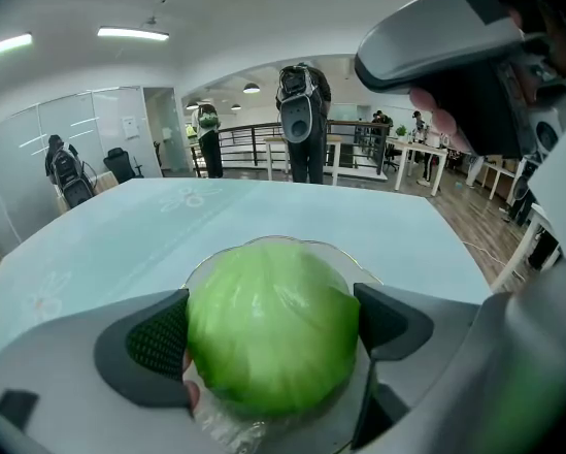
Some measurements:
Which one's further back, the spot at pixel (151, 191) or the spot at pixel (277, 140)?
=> spot at pixel (277, 140)
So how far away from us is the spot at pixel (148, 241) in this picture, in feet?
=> 0.6
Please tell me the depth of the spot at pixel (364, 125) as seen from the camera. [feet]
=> 7.1
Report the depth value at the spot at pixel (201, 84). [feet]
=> 7.2
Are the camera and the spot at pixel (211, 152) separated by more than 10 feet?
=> no
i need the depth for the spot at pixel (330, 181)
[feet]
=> 7.9
